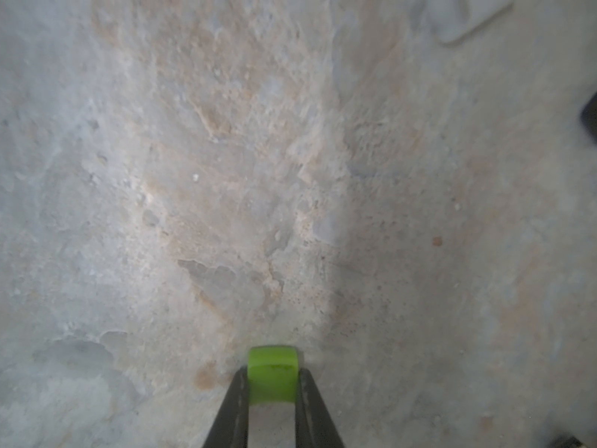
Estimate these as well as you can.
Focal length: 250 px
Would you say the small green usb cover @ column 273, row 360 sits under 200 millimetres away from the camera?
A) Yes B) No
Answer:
A) Yes
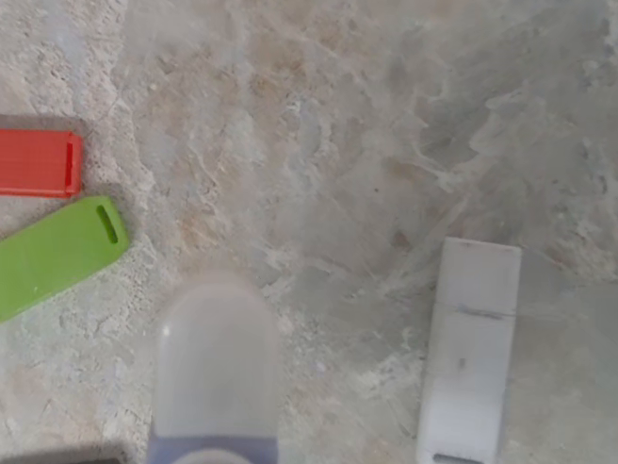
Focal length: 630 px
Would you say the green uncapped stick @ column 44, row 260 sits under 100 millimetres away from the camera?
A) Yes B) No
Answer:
B) No
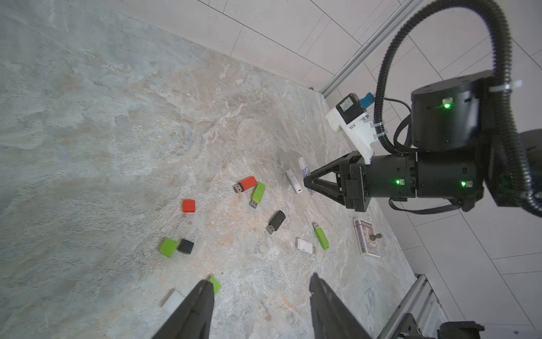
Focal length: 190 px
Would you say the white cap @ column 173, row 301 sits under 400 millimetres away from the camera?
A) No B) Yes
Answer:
B) Yes
